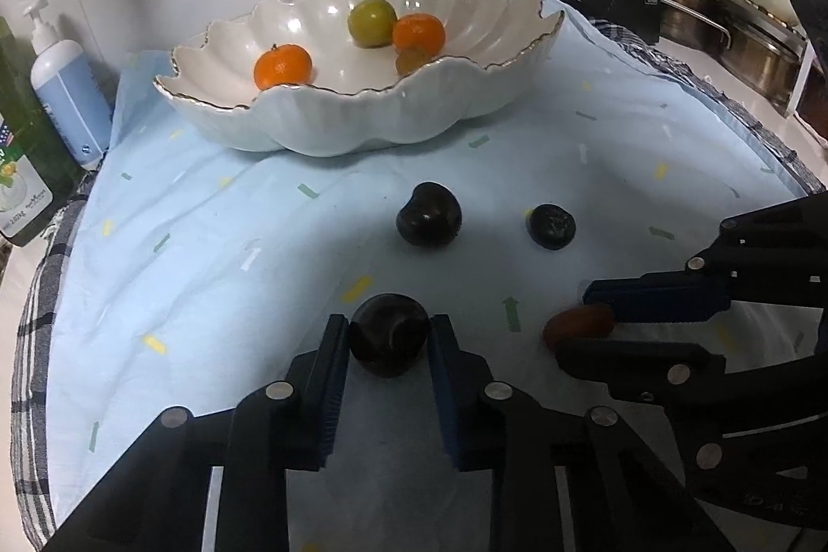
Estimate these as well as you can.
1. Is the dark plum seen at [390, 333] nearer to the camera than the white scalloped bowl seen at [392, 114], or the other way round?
The white scalloped bowl seen at [392, 114] and the dark plum seen at [390, 333] differ in depth, and the closer of them is the dark plum.
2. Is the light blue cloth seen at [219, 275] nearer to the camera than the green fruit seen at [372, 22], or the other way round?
The green fruit seen at [372, 22] and the light blue cloth seen at [219, 275] differ in depth, and the closer of them is the light blue cloth.
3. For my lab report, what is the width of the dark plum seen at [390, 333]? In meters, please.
The dark plum seen at [390, 333] is approximately 0.027 meters in width.
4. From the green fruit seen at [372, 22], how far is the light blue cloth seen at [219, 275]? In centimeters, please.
A straight line from the green fruit seen at [372, 22] to the light blue cloth seen at [219, 275] would be 25.3 centimeters long.
